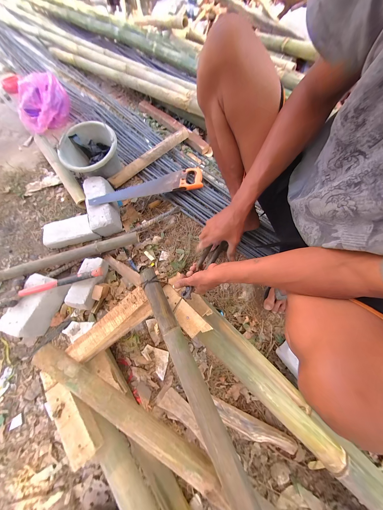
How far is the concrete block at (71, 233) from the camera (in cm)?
72.5
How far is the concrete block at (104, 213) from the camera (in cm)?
74.7
